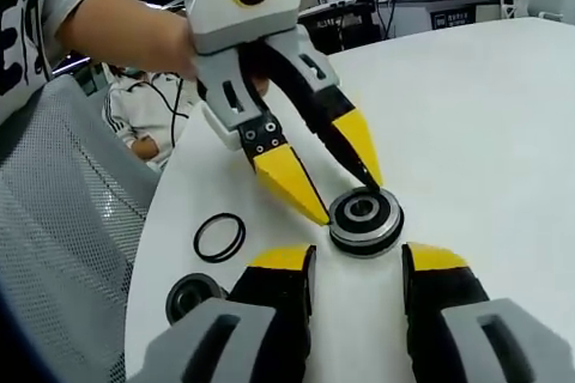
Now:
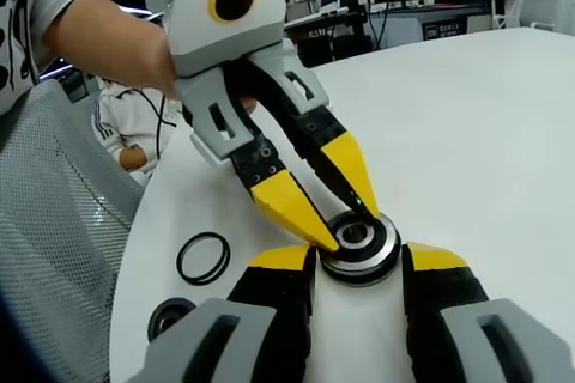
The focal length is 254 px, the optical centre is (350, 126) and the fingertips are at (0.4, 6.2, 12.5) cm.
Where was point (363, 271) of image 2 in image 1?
[367, 241]
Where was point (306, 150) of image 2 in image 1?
[316, 124]
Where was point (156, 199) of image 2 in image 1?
[173, 182]
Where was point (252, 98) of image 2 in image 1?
[265, 78]
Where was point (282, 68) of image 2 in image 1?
[296, 51]
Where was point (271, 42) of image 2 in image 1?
[286, 27]
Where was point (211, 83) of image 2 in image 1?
[226, 62]
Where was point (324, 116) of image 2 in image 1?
[334, 94]
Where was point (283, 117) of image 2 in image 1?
[296, 95]
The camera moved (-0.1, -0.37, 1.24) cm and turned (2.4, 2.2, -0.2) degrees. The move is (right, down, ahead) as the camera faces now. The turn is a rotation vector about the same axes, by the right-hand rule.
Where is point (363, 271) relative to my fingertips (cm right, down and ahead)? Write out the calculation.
Match in image 1: (367, 241)
Lens distortion: too large to triangulate
Depth ≈ 10.5 cm
Right of the camera ≈ 0.6 cm
Down from the camera ≈ 6.8 cm
Offset = (right, down, depth) − fingertips = (0.6, 6.8, 10.5) − (0.4, 6.2, 12.5) = (0.2, 0.6, -2.0) cm
Between the fingers? yes
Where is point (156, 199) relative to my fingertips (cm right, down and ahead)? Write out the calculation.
Match in image 1: (173, 182)
Lens distortion: too large to triangulate
Depth ≈ 19.9 cm
Right of the camera ≈ -20.2 cm
Down from the camera ≈ 7.6 cm
Offset = (right, down, depth) − fingertips = (-20.2, 7.6, 19.9) − (0.4, 6.2, 12.5) = (-20.6, 1.4, 7.4) cm
Between the fingers? no
